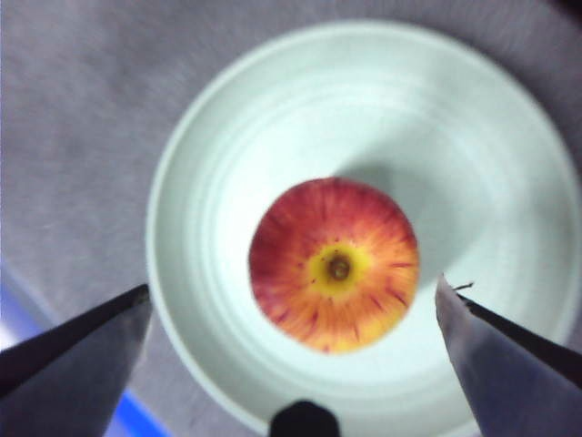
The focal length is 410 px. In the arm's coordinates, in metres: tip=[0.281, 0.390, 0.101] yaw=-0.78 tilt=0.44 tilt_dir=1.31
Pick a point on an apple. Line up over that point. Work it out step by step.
Apple: pixel (334, 264)
Where the gripper would land: (310, 286)
Offset right in the picture ≈ 0.009 m
Offset up in the picture ≈ 0.009 m
Picture right, in the arm's axes = (cos(yaw), sin(yaw)) = (cos(-0.78), sin(-0.78)) = (0.711, -0.703)
Picture up, in the arm's axes = (-sin(yaw), cos(yaw)) = (0.703, 0.711)
Move = offset right × picture right + offset up × picture up = 0.009 × (0.711, -0.703) + 0.009 × (0.703, 0.711) = (0.013, 0.000) m
New position = tip + move = (0.281, 0.390) + (0.013, 0.000) = (0.294, 0.390) m
Length of the move = √(0.013² + 0.000²) = 0.013 m
Lined up already (within 0.02 m)? 0.013 < 0.02, so yes
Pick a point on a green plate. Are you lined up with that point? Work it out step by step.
Green plate: pixel (228, 137)
Where the gripper would land: (310, 286)
Offset right in the picture ≈ -0.053 m
Offset up in the picture ≈ 0.068 m
Picture right, in the arm's axes = (cos(yaw), sin(yaw)) = (cos(-0.78), sin(-0.78)) = (0.711, -0.703)
Picture up, in the arm's axes = (-sin(yaw), cos(yaw)) = (0.703, 0.711)
Move = offset right × picture right + offset up × picture up = -0.053 × (0.711, -0.703) + 0.068 × (0.703, 0.711) = (0.010, 0.086) m
New position = tip + move = (0.281, 0.390) + (0.010, 0.086) = (0.291, 0.476) m
Length of the move = √(0.010² + 0.086²) = 0.087 m
Lined up (within 0.02 m)? 0.087 ≥ 0.02, so no
